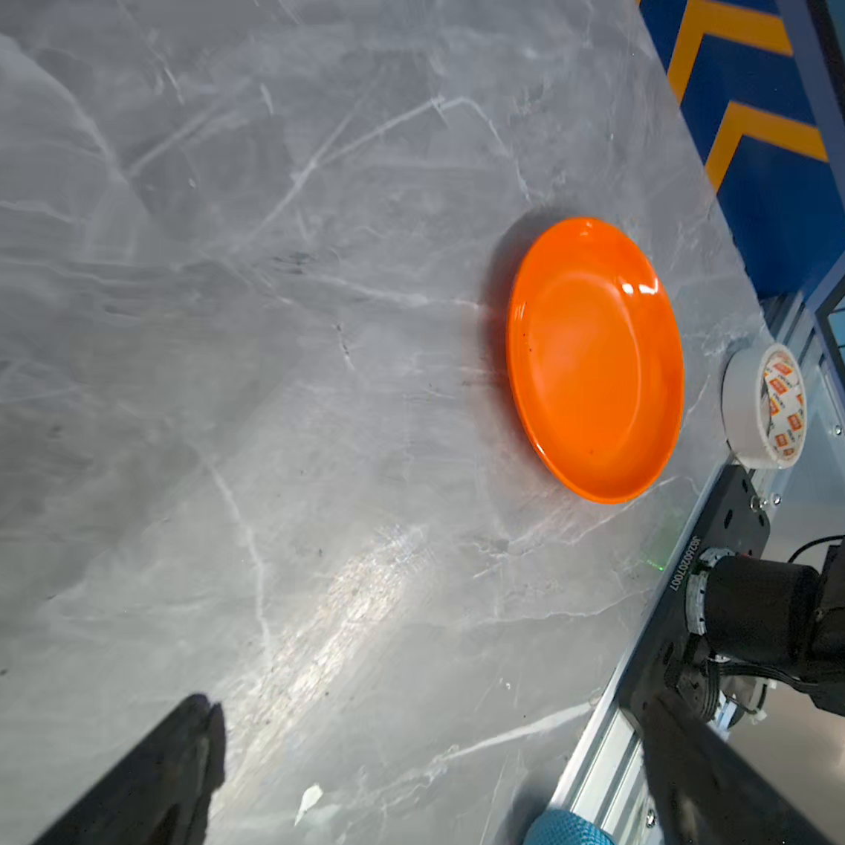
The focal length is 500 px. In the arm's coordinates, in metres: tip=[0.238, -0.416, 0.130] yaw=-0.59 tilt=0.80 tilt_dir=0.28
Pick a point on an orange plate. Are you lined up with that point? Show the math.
Orange plate: at (593, 359)
Spot straight below the gripper: (259, 613)
Offset right in the picture ≈ 0.190 m
Offset up in the picture ≈ 0.117 m
Picture right, in the arm's axes = (cos(yaw), sin(yaw)) = (cos(-0.59), sin(-0.59)) = (0.831, -0.556)
Picture up, in the arm's axes = (-sin(yaw), cos(yaw)) = (0.556, 0.831)
Move = offset right × picture right + offset up × picture up = 0.190 × (0.831, -0.556) + 0.117 × (0.556, 0.831) = (0.223, -0.008) m
Goal = tip + move = (0.238, -0.416) + (0.223, -0.008) = (0.461, -0.424) m
Length of the move = √(0.223² + (-0.008)²) = 0.223 m
Lined up (within 0.02 m)? 0.223 ≥ 0.02, so no
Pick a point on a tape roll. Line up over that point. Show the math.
Tape roll: at (768, 406)
Spot straight below the gripper: (259, 613)
Offset right in the picture ≈ 0.375 m
Offset up in the picture ≈ 0.105 m
Picture right, in the arm's axes = (cos(yaw), sin(yaw)) = (cos(-0.59), sin(-0.59)) = (0.831, -0.556)
Picture up, in the arm's axes = (-sin(yaw), cos(yaw)) = (0.556, 0.831)
Move = offset right × picture right + offset up × picture up = 0.375 × (0.831, -0.556) + 0.105 × (0.556, 0.831) = (0.370, -0.121) m
Goal = tip + move = (0.238, -0.416) + (0.370, -0.121) = (0.608, -0.537) m
Length of the move = √(0.370² + (-0.121)²) = 0.389 m
Lined up before the move (within 0.02 m)? 0.389 ≥ 0.02, so no
